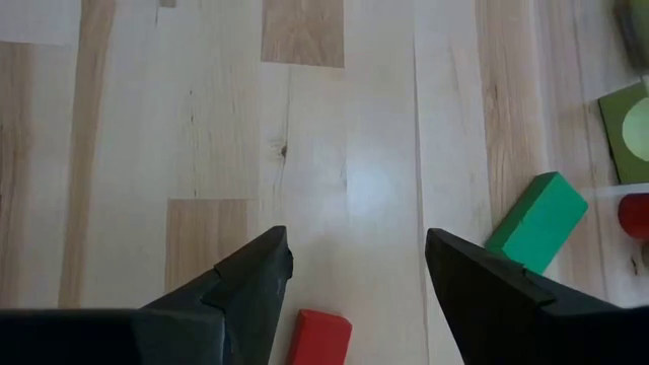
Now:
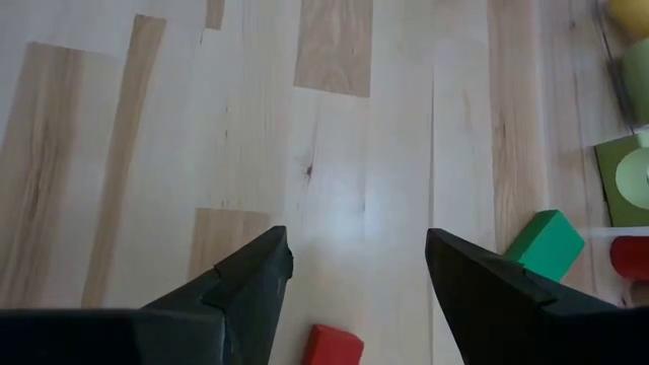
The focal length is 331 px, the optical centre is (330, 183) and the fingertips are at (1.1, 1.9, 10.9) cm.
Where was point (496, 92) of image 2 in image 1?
[485, 49]
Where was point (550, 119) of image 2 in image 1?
[547, 73]
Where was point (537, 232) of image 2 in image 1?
[535, 198]
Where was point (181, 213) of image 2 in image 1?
[153, 206]
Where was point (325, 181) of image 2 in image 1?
[301, 161]
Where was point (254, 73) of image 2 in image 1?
[216, 51]
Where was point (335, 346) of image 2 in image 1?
[323, 331]
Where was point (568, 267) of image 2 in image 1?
[570, 231]
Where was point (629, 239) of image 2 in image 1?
[638, 197]
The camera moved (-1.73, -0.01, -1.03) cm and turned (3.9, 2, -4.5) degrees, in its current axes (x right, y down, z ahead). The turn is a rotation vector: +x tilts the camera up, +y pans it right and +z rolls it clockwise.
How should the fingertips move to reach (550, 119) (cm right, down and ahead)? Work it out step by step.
Match in image 1: (547, 73)
Lens distortion: small
Corrected for the turn = (547, 73) rotated by (-3.9, -2, 4.5) degrees = (534, 116)
Parallax in x = 534 - 550 = -16 px
Pixels from centre = 534 - 330 = 204 px
Depth = (focal length * move right - pixels from centre * move ahead) / parallax = (331 * (-1.73) - 204 * (-1.03)) / (-16) = (-572.63 - (-210.12)) / (-16) = -362.51 / (-16) = 22.7 cm
Right of the camera ≈ 15.3 cm
Down from the camera ≈ -4.5 cm
From the fingertips = (right, down, depth) - fingertips = (15.3, -4.5, 22.7) - (1.1, 1.9, 10.9) = (14.2, -6.4, 11.8) cm
Between the fingers? no
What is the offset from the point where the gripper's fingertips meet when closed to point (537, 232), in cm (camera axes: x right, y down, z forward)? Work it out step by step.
Match in image 1: (535, 198)
Lens distortion: small
Corrected for the turn = (535, 198) rotated by (-3.9, -2, 4.5) degrees = (518, 236)
Parallax in x = 518 - 537 = -19 px
Pixels from centre = 518 - 330 = 188 px
Depth = (focal length * move right - pixels from centre * move ahead) / parallax = (331 * (-1.73) - 188 * (-1.03)) / (-19) = (-572.63 - (-193.64)) / (-19) = -378.99 / (-19) = 19.9 cm
Right of the camera ≈ 12.6 cm
Down from the camera ≈ 3.0 cm
From the fingertips = (right, down, depth) - fingertips = (12.6, 3.0, 19.9) - (1.1, 1.9, 10.9) = (11.5, 1.1, 9.0) cm
Between the fingers? no
